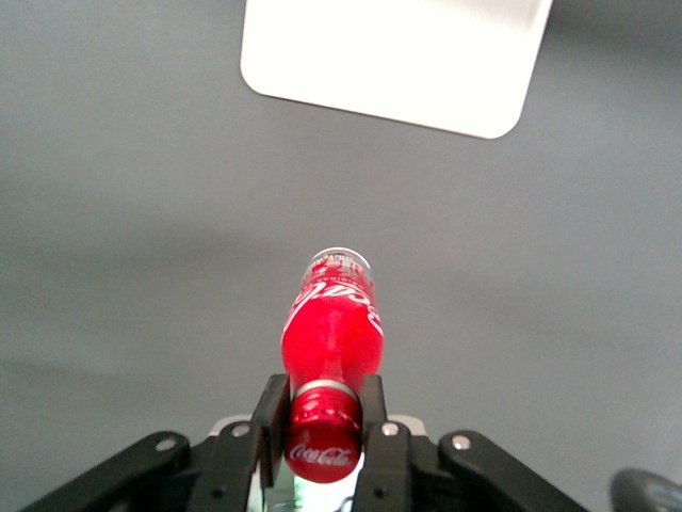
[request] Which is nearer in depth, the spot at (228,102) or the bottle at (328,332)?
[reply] bottle at (328,332)
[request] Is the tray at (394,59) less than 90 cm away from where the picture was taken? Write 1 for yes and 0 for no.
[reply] 1
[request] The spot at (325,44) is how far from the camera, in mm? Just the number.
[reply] 522
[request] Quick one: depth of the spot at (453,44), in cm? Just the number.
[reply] 52.9
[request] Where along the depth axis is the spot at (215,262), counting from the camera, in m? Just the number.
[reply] 0.614
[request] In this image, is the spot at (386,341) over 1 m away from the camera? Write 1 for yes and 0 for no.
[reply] 0
